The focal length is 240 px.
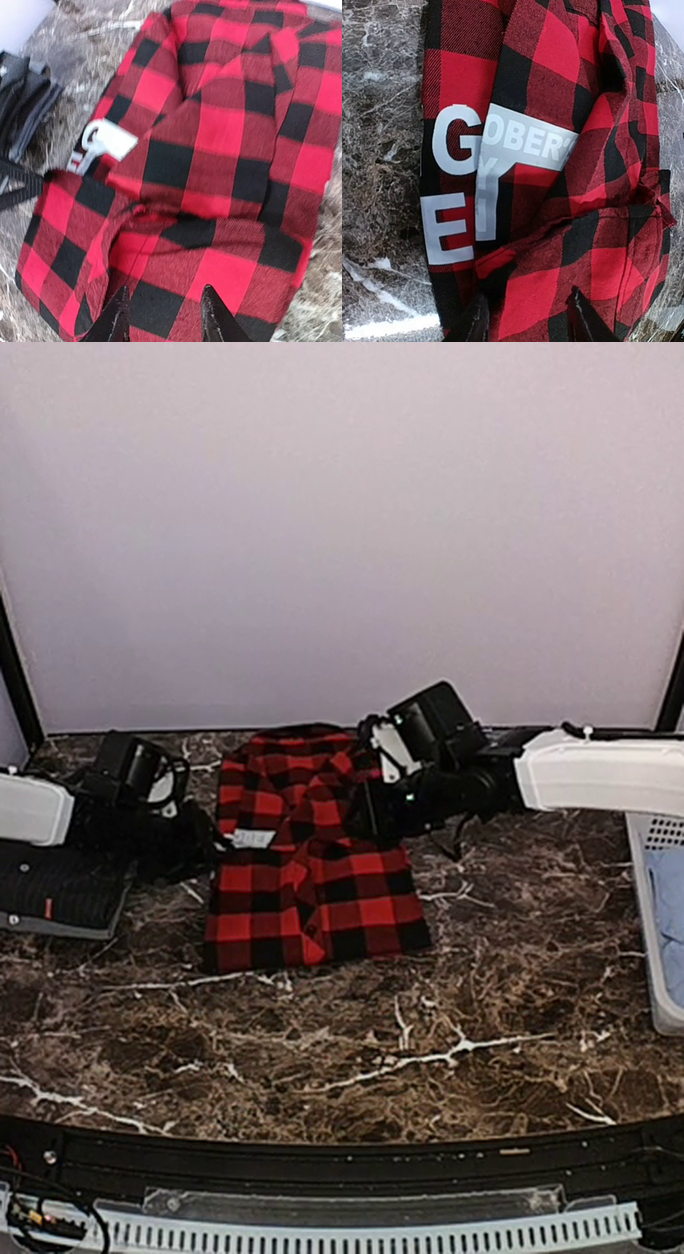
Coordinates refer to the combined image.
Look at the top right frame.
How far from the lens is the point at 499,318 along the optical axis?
105 millimetres

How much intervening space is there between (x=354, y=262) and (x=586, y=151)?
14.4 cm

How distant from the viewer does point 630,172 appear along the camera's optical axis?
192mm

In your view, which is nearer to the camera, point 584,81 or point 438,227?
point 438,227

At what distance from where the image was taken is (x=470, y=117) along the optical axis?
0.124 meters

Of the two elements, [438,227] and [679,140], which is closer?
[438,227]

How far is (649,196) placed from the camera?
18.1 cm

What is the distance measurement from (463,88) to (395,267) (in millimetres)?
98

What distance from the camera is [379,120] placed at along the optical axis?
0.346 feet

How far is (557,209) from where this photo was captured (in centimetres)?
14.1

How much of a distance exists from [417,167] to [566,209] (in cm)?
8.6

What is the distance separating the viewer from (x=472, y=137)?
12.4cm

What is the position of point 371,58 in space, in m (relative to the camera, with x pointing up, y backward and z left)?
(0.057, -0.101, 0.072)

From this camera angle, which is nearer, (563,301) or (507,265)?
(507,265)

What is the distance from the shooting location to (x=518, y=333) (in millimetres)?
115

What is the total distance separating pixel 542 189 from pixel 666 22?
0.503 metres

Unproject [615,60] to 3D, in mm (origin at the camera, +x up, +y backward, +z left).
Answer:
(86, -165, -79)
